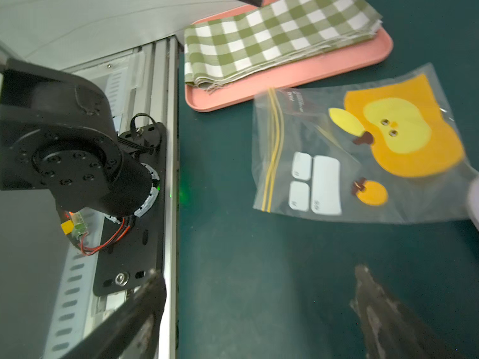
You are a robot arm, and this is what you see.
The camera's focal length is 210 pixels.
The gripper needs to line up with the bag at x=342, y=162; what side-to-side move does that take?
92 mm to the right
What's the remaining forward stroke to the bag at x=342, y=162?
156 mm
